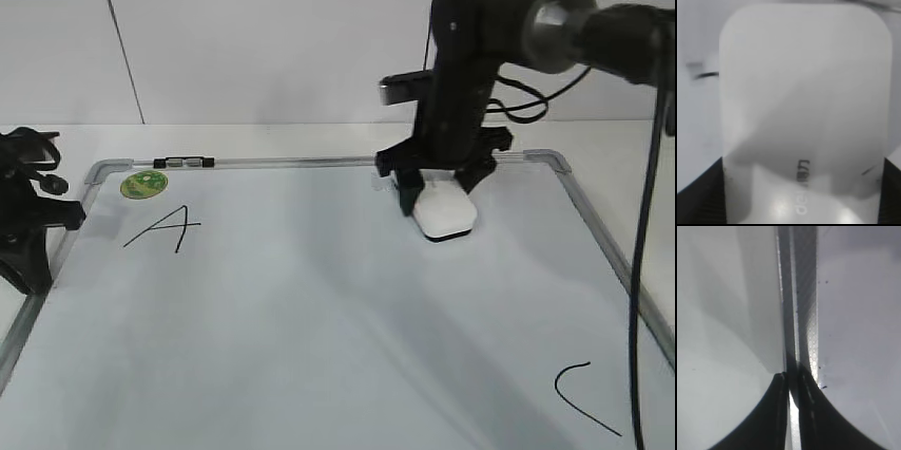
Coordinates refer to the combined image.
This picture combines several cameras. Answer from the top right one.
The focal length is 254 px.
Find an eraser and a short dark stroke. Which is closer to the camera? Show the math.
Eraser: at (804, 104), depth ≈ 9.3 cm
Short dark stroke: at (708, 74), depth ≈ 11.8 cm
Compare the depths: 9.3 < 11.8
Answer: eraser
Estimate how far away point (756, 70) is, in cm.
9.2
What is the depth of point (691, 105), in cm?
12.1
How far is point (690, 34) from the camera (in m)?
0.113
